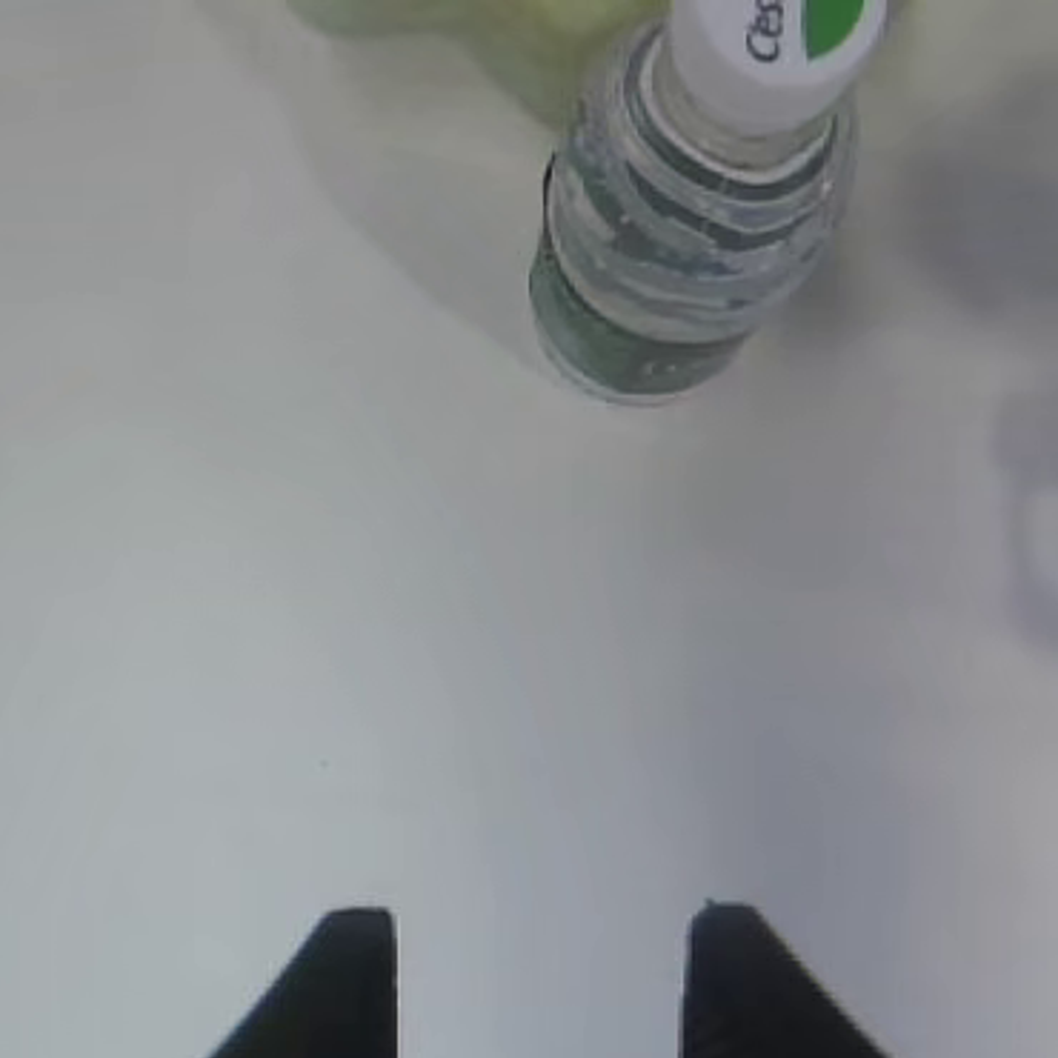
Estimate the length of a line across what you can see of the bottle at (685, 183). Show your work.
True span ~ 5.9 cm
Opposite edges: (556, 152), (837, 220)
Apparent span = sqrt((837 - 556)**2 + (220 - 152)**2) = 289 px
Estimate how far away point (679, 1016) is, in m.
0.388
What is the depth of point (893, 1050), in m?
0.390
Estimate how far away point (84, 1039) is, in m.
0.381
